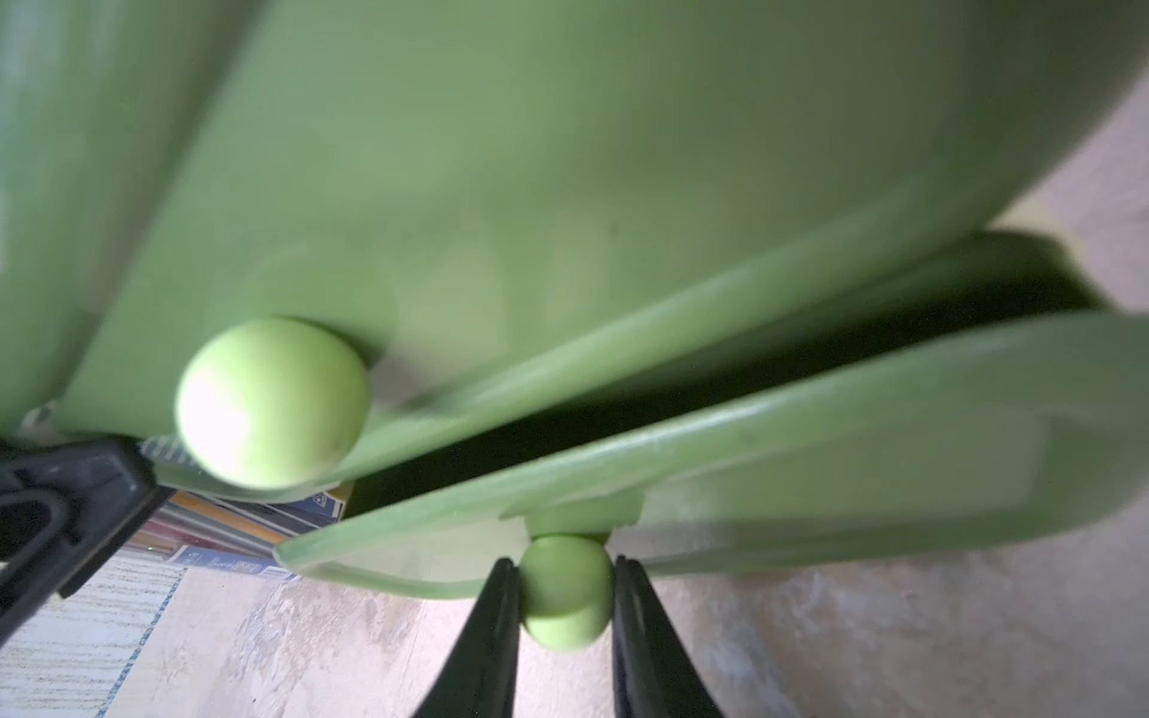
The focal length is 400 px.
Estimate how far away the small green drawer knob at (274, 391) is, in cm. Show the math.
Actual size ≈ 2.2 cm
Edges: (255, 488), (289, 319)
Size in the image = √((289 − 255)² + (488 − 319)²) = 172 px
Depth = focal length × actual size ÷ size in the image = 400 × 2.2 ÷ 172 = 5.1 cm
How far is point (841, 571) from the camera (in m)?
0.103
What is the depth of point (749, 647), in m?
0.107
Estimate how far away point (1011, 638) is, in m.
0.082
